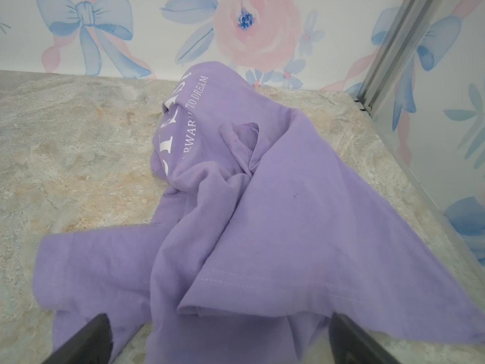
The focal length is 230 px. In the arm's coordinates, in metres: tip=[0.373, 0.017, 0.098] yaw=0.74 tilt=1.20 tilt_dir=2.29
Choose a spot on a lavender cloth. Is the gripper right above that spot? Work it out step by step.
Lavender cloth: pixel (273, 243)
Spot straight below the gripper: (211, 356)
Error right in the image ≈ 0.040 m
Error up in the image ≈ 0.059 m
Image right, in the arm's axes = (cos(yaw), sin(yaw)) = (cos(0.74), sin(0.74)) = (0.738, 0.674)
Image up, in the arm's axes = (-sin(yaw), cos(yaw)) = (-0.674, 0.738)
Move = error right · image right + error up · image up = 0.040 · (0.738, 0.674) + 0.059 · (-0.674, 0.738) = (-0.010, 0.071) m
Goal = tip + move = (0.373, 0.017) + (-0.010, 0.071) = (0.363, 0.088) m
Distance to move = √((-0.010)² + 0.071²) = 0.072 m
Lined up (within 0.02 m)? 0.072 ≥ 0.02, so no
